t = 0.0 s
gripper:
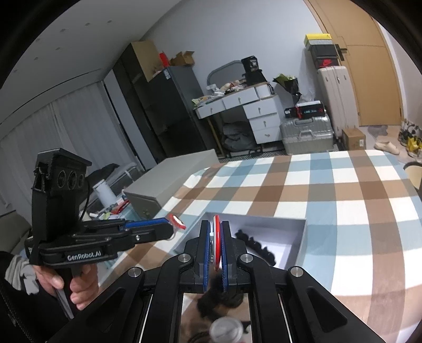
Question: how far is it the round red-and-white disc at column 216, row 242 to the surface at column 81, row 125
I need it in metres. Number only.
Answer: 3.82

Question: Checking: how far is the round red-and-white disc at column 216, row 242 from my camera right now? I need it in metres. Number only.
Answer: 0.10

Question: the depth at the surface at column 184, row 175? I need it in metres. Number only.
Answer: 0.61

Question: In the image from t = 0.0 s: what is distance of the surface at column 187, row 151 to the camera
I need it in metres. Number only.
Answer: 2.36

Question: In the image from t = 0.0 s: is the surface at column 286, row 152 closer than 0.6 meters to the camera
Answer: No

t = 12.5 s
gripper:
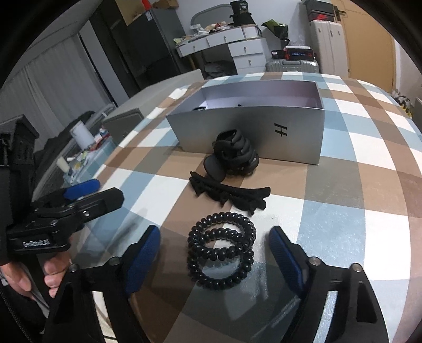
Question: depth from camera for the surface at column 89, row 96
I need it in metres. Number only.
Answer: 2.15

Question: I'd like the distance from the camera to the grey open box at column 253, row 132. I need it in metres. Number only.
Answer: 0.16

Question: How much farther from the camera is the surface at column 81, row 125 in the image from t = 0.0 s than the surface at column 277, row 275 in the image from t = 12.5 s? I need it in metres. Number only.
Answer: 2.28

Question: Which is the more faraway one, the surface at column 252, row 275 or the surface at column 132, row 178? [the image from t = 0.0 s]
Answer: surface at column 132, row 178

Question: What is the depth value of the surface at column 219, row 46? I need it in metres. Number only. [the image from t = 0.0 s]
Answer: 1.60

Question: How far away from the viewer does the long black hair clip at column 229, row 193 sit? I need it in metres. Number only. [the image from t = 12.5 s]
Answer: 0.15

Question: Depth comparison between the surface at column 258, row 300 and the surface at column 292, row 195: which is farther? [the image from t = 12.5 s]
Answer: surface at column 292, row 195

